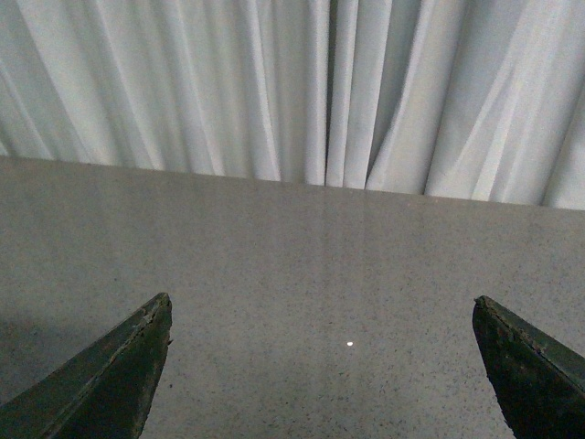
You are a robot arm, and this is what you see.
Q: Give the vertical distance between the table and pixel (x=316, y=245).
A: About 0.0 cm.
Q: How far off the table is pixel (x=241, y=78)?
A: About 18.6 cm.
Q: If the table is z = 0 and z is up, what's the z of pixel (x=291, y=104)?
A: About 14.6 cm.
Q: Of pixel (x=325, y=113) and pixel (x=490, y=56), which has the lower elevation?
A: Pixel (x=325, y=113).
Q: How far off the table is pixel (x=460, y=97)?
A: About 17.8 cm.
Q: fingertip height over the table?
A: About 23.7 cm.
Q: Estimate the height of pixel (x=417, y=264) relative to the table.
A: About 0.0 cm.
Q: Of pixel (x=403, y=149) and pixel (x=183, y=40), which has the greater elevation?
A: Pixel (x=183, y=40).
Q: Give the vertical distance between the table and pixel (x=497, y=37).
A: About 25.7 cm.
